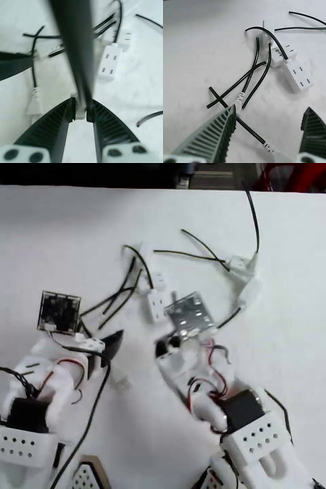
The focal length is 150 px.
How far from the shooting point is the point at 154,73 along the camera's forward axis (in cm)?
24.8

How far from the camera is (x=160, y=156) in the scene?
0.673 feet

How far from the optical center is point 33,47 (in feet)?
0.88

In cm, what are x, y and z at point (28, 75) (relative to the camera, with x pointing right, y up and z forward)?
(-8.7, 1.0, 25.8)

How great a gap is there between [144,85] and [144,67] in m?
0.03

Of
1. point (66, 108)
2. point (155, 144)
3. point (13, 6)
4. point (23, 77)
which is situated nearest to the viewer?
point (66, 108)

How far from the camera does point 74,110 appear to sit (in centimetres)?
13.0

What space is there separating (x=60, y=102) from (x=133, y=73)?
0.416 ft

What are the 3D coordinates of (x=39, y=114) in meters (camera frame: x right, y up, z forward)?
(-0.063, -0.050, 0.231)

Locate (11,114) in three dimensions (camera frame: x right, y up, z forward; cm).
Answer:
(-10.4, -5.0, 23.4)

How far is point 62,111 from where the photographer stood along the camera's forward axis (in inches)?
4.47

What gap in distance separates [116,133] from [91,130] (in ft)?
0.45

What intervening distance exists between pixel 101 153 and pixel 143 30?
26.2 cm

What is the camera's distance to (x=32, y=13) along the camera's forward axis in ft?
1.02

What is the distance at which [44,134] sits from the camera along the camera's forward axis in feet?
0.29

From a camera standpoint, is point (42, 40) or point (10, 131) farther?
point (42, 40)

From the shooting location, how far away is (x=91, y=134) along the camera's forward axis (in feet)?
0.72

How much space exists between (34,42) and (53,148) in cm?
23.0

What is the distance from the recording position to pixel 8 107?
0.24m

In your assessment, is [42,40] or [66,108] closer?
[66,108]

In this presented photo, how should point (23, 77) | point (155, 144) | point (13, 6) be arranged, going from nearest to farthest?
point (155, 144) → point (23, 77) → point (13, 6)

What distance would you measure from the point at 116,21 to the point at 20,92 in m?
0.20

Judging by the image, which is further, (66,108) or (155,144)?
(155,144)
